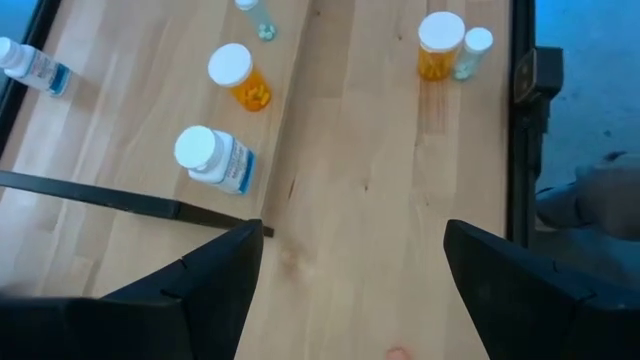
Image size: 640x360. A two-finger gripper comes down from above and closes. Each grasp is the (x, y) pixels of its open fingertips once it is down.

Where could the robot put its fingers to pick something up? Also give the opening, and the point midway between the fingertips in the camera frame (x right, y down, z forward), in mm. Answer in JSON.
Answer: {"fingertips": [[218, 99], [267, 61]], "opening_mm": 66, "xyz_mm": [-85, -109, 342]}

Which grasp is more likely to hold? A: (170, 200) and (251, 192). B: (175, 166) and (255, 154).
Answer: B

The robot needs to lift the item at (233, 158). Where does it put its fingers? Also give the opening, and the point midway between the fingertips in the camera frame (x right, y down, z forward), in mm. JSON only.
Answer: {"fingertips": [[192, 191], [236, 125]], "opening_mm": 74, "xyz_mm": [-102, -24, 306]}

